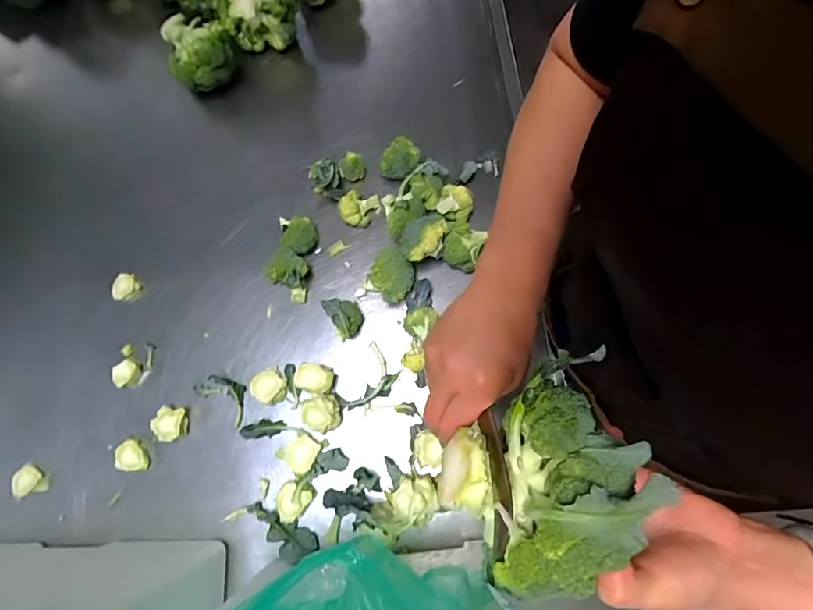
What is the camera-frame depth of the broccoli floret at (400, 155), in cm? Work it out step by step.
Edge pixels: (413, 142), (384, 177)
Real size parallel to the image plane ≈ 7.2 cm
Size in pixels = √((413 − 384)² + (177 − 142)²) = 45 px
Focal length ≈ 450 px
Depth = focal length × real size / size in pixels = 450 × 7.2 / 45 = 72.0 cm
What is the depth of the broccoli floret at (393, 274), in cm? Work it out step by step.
Edge pixels: (397, 246), (366, 288)
Real size parallel to the image plane ≈ 7.4 cm
Size in pixels = √((397 − 366)² + (288 − 246)²) = 52 px
Depth = focal length × real size / size in pixels = 450 × 7.4 / 52 = 64.0 cm
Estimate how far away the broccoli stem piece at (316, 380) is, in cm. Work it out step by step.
Edge pixels: (293, 378), (335, 378)
Real size parallel to the image plane ≈ 6.0 cm
Size in pixels = 335 − 293 = 42 px
Depth = focal length × real size / size in pixels = 450 × 6.0 / 42 = 64.3 cm
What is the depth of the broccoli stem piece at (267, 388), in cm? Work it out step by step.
Edge pixels: (248, 387), (287, 387)
Real size parallel to the image plane ≈ 5.6 cm
Size in pixels = 287 − 248 = 39 px
Depth = focal length × real size / size in pixels = 450 × 5.6 / 39 = 64.6 cm
